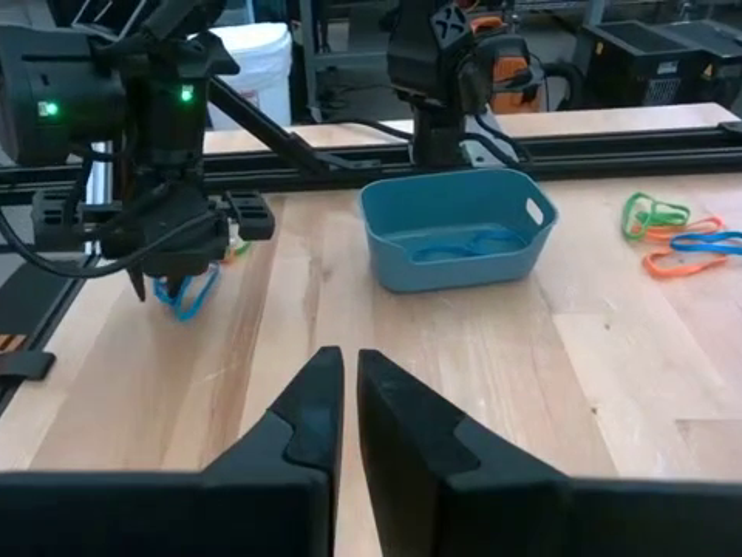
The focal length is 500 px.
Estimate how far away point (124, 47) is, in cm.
28.6
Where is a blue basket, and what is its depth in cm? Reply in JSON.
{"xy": [456, 223], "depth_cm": 48.5}
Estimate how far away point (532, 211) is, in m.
0.444
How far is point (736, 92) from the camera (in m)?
1.658
